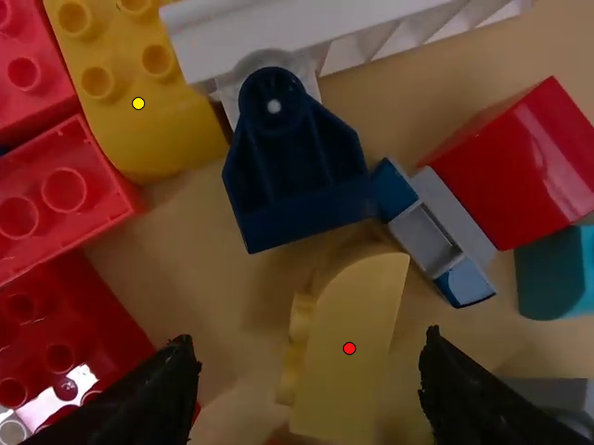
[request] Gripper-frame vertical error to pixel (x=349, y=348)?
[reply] up by 0.009 metres
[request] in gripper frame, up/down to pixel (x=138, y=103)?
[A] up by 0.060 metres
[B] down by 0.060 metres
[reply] [A]
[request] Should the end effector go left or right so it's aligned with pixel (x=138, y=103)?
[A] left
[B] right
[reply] [A]
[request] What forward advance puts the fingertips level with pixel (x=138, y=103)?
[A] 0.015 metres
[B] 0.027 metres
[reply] [B]
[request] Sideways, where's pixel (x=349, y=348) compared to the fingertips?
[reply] right by 0.010 metres
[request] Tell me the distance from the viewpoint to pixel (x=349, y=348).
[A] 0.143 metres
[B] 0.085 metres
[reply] [B]
